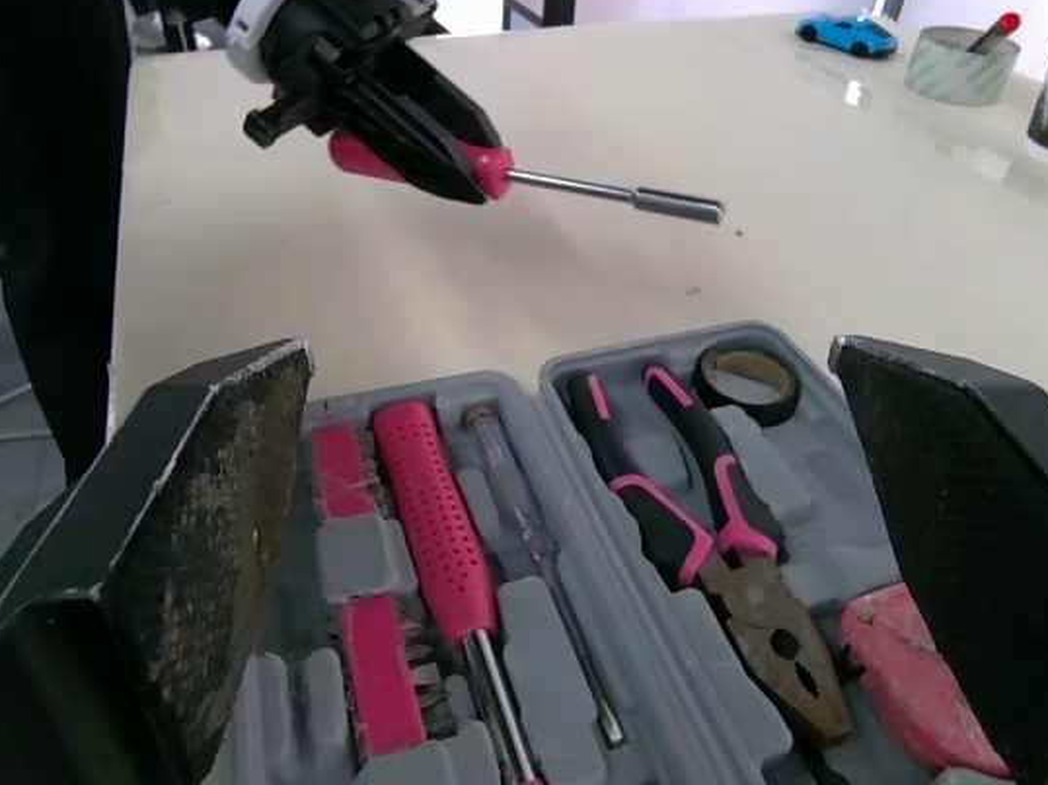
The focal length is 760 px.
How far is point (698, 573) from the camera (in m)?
0.249
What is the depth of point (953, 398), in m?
0.074
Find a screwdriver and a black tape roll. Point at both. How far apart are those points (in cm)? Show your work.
Screwdriver: at (495, 172), depth ~ 31.6 cm
Black tape roll: at (743, 357), depth ~ 33.4 cm
Difference across the image ~ 13.5 cm
Depth difference = 33.4 - 31.6 = 1.8 cm
Total distance = sqrt(difference across the image**2 + depth difference**2) = sqrt(13.5**2 + 1.8**2) = 13.6 cm
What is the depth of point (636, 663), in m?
0.222
